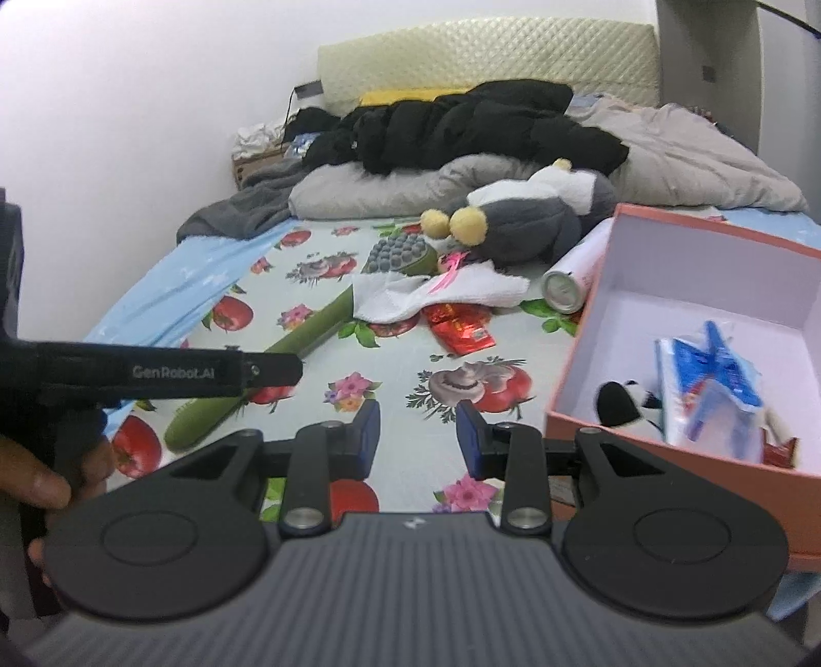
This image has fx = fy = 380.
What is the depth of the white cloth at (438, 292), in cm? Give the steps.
True size: about 22.7 cm
Opposite edges: (353, 300), (528, 284)
Size in the image = sqrt((528 - 353)^2 + (300 - 284)^2) = 176 px
Distance from the camera = focal length * true size / size in the image = 380 * 22.7 / 176 = 49.0 cm
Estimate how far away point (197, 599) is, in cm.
3.7
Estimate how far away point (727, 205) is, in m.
0.60
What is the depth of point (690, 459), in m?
0.15
